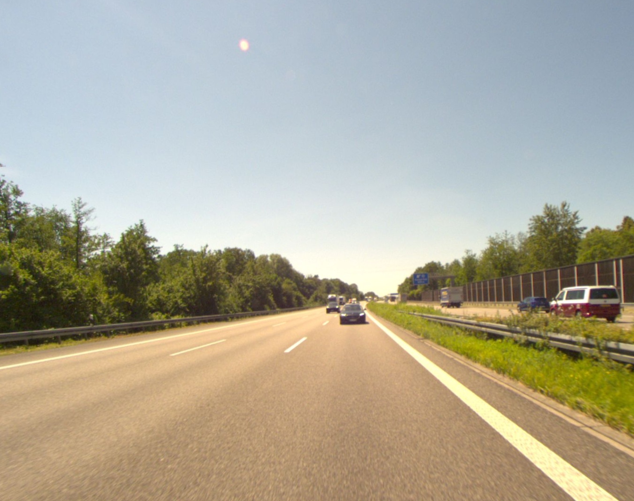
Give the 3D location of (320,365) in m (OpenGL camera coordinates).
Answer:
(0.12, -3.09, -11.15)

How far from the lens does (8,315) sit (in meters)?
21.4

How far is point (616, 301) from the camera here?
1883 centimetres

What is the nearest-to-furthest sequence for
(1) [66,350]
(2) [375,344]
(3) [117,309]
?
(2) [375,344]
(1) [66,350]
(3) [117,309]

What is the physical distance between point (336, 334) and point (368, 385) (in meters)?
13.4

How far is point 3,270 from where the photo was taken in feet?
73.4

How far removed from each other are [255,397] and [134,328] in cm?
2612

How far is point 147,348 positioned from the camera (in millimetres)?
17634

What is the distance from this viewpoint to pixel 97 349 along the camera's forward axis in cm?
1787

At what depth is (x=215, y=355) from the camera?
14625 millimetres

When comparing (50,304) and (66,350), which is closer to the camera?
(66,350)

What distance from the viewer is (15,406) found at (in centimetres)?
770

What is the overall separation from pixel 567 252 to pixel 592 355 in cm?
8189

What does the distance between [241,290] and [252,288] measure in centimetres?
286

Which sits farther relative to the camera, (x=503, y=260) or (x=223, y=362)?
(x=503, y=260)

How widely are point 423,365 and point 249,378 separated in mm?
4502

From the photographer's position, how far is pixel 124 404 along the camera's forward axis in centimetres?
736

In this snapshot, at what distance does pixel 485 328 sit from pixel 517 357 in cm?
330

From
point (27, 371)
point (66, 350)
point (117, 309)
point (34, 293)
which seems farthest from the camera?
point (117, 309)

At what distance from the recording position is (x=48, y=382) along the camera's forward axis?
33.2ft

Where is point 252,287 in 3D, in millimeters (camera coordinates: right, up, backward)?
(-10033, -6178, -68929)

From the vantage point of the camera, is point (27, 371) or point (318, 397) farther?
point (27, 371)

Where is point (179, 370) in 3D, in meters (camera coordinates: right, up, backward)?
(-3.59, -3.18, -11.23)
